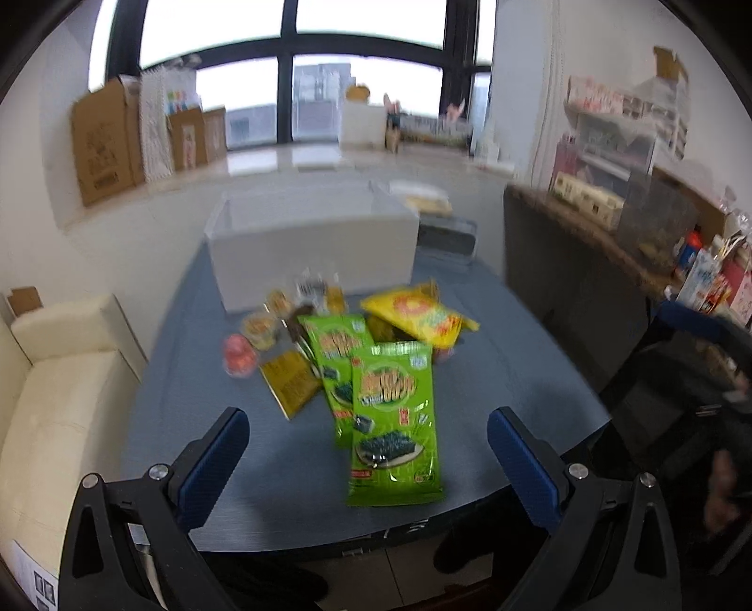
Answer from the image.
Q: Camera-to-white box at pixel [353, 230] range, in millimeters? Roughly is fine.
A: 358 mm
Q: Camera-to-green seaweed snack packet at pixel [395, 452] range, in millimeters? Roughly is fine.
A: 218 mm
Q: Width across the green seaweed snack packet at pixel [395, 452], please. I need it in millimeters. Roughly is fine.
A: 68 mm
